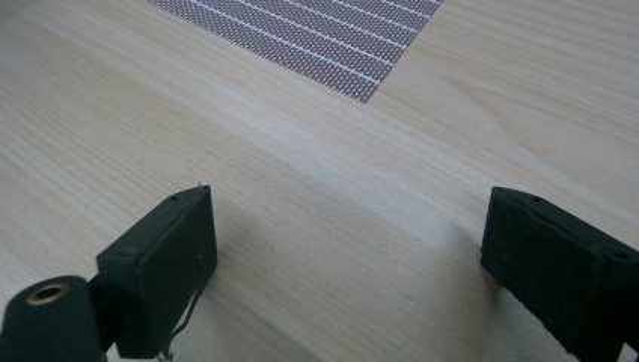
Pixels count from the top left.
(1) Is the surface at 603,41 more remote from the camera than the surface at 344,299? Answer in JSON.
Solution: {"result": true}
(2) Next: depth of the surface at 231,181 minus depth of the surface at 382,340. Use millimeters. Roughly is fine. Answer in JSON.
Solution: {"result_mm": 31}
(3) i need the depth for the surface at 350,257
Use millimeters. Roughly is fine. Answer in JSON.
Solution: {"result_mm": 129}
